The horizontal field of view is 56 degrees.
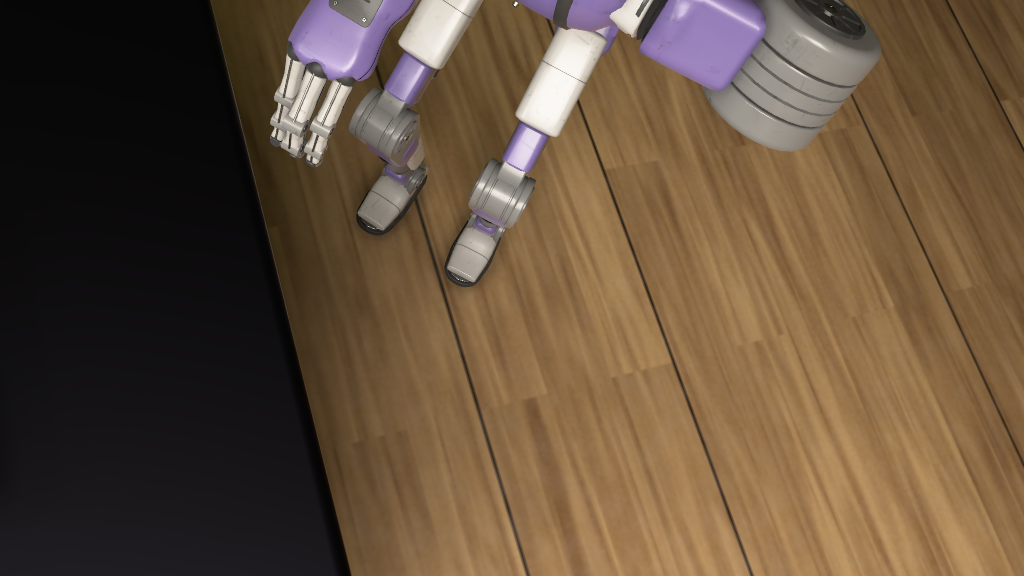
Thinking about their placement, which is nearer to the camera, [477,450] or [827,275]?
[477,450]

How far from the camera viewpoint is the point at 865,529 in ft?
6.227

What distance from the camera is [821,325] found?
2049 millimetres

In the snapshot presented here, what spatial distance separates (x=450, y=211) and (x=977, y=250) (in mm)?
1247

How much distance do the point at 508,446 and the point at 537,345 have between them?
8.32 inches

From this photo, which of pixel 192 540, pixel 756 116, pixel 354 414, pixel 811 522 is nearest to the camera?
pixel 756 116

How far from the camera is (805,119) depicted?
648 millimetres

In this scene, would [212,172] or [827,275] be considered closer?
[212,172]

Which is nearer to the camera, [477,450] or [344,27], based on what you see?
[344,27]

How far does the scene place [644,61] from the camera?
2.196m

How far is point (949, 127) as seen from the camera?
7.712 feet

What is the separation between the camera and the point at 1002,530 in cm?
197.2

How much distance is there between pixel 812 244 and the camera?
2121 millimetres

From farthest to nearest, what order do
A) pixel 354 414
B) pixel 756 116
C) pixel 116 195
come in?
1. pixel 354 414
2. pixel 116 195
3. pixel 756 116

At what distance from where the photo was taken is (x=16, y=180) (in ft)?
3.119

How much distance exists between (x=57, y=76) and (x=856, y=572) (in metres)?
1.628

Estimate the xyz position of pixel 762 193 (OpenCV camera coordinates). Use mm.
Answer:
(561, -211, 2140)

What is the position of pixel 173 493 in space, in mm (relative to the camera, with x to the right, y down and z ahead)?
(-311, 189, 879)

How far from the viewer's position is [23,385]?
0.882 meters

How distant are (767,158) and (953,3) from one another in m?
0.810

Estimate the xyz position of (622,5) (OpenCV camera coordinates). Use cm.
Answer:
(7.4, -18.8, 63.6)

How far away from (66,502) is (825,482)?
1.488 m

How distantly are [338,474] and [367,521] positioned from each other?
97 millimetres
